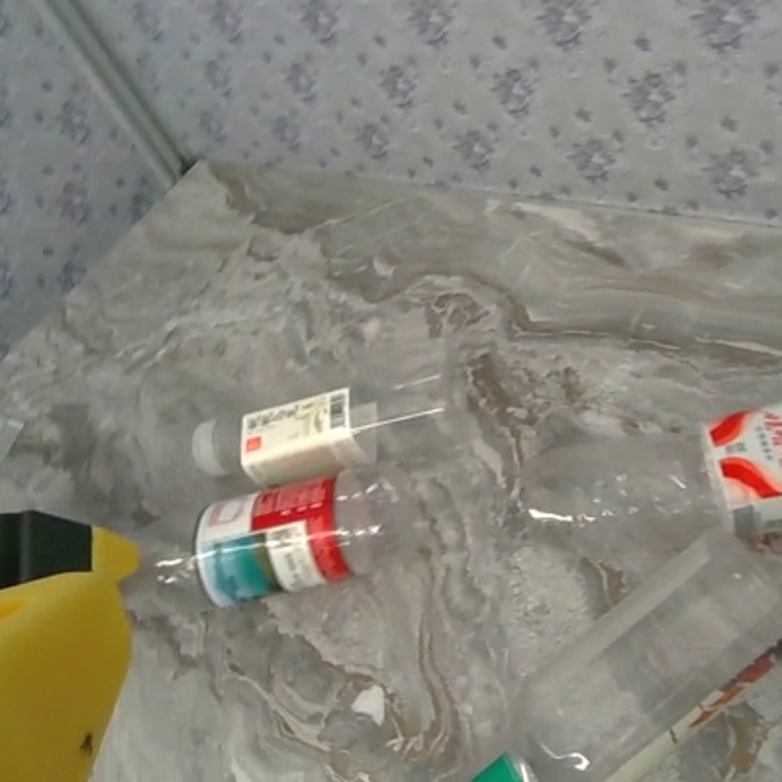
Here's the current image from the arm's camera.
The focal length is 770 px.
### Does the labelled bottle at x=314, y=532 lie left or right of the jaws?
Left.

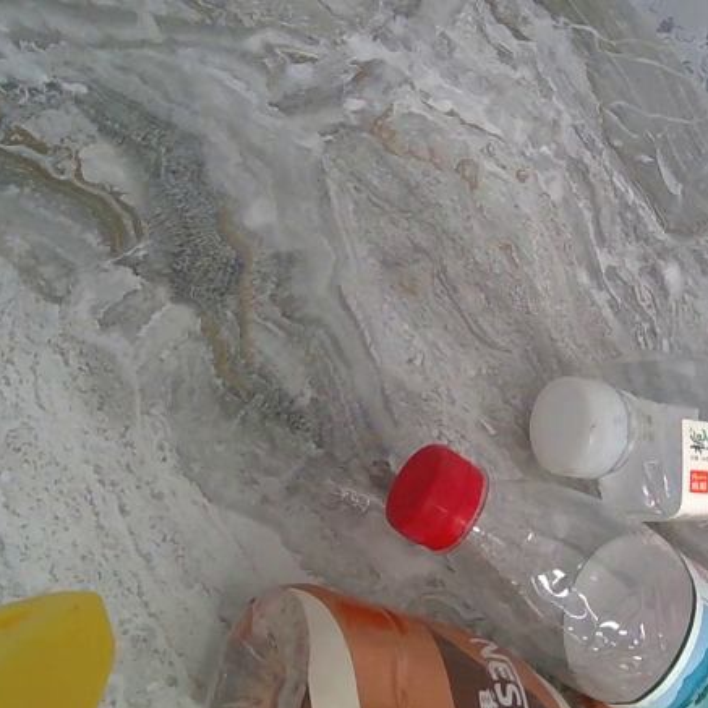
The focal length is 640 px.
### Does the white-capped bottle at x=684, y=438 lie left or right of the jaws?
Right.

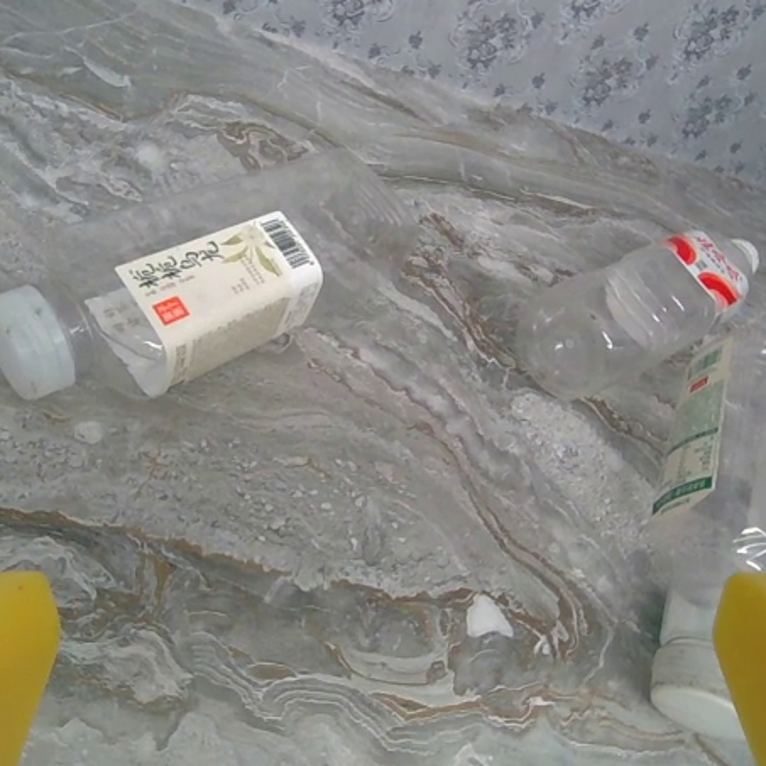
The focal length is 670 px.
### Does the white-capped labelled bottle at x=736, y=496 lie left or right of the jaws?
Right.

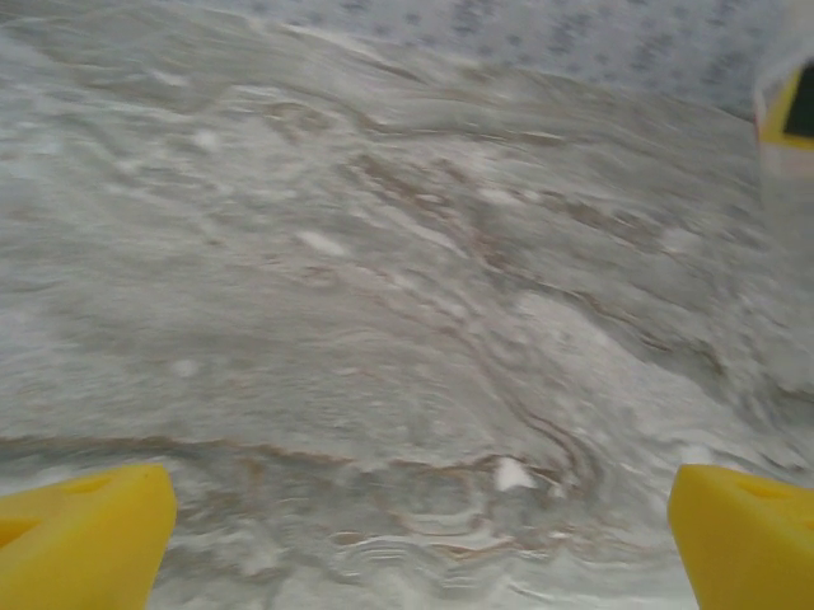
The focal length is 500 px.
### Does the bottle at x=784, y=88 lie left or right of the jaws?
Right.

